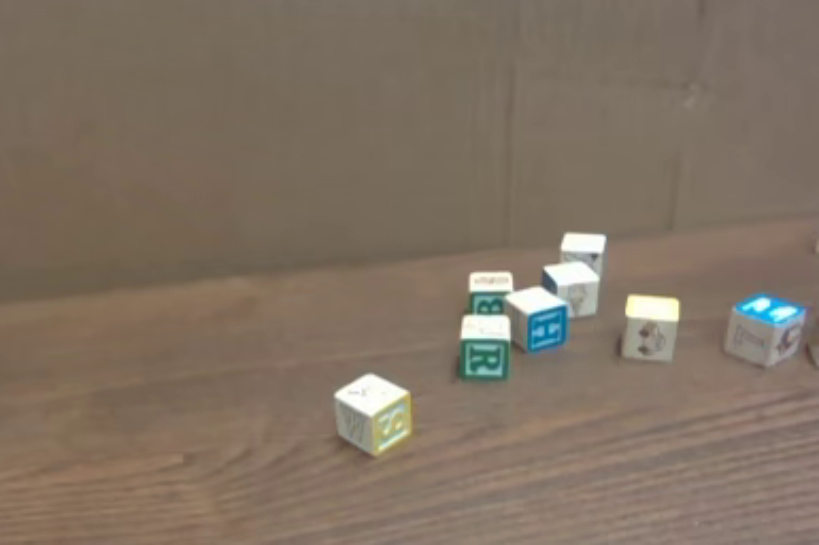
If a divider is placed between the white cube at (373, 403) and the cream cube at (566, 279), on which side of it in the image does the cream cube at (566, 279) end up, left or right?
Right.
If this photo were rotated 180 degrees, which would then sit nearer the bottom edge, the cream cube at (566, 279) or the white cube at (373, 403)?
The cream cube.
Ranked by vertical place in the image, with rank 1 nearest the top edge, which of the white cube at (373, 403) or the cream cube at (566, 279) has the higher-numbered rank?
The white cube.
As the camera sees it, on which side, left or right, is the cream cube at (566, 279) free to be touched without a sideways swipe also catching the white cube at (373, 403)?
Right.
